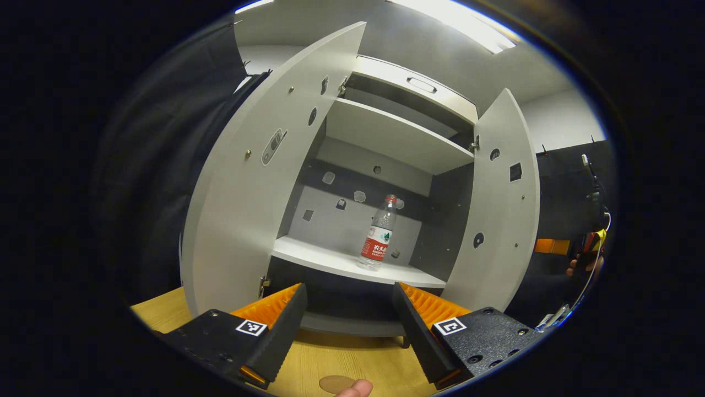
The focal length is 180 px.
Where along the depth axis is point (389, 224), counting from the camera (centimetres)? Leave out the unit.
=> 44.0
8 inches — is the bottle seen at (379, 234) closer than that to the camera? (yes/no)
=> No
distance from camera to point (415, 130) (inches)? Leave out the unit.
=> 17.4
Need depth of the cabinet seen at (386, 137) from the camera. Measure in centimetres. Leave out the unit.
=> 53.2
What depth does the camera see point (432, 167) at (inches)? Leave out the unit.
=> 25.1
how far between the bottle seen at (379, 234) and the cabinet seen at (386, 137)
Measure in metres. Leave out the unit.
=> 0.347
